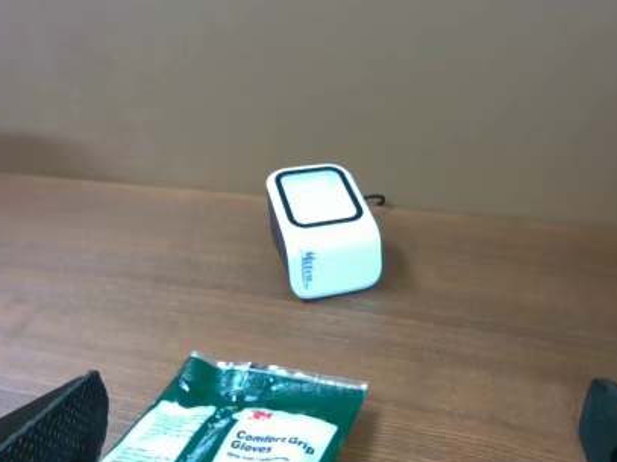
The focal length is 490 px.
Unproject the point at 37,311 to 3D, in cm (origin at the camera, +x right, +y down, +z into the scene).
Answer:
(-24.1, 7.2, 45.7)

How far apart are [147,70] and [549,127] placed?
1.676 feet

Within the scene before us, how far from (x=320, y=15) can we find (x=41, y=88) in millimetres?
429

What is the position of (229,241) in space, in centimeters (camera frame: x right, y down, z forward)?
(-8.8, 1.2, 56.6)

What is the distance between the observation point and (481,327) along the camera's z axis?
1.341ft

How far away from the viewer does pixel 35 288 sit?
0.491m

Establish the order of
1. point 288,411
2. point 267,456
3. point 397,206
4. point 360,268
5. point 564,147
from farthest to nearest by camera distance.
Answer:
point 397,206, point 564,147, point 360,268, point 288,411, point 267,456

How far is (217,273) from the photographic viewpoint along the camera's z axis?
505mm

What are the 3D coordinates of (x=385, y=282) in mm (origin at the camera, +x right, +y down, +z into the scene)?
(76, 50, 478)

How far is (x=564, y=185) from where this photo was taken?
0.566m

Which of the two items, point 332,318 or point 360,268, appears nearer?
point 332,318

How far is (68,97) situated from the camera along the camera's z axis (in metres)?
0.719

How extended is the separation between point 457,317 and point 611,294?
15.8cm

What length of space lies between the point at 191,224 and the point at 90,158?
257mm

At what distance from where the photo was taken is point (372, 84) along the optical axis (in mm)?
580

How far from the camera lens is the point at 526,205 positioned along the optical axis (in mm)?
590

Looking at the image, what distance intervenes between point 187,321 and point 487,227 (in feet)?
1.180

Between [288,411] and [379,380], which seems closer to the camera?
[288,411]

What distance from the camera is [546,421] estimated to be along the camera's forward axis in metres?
0.317

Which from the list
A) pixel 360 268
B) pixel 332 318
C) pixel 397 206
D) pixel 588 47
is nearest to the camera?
pixel 332 318

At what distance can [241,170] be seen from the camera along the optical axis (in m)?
0.688

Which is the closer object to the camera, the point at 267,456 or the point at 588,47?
the point at 267,456

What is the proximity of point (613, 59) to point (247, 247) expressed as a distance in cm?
44.2
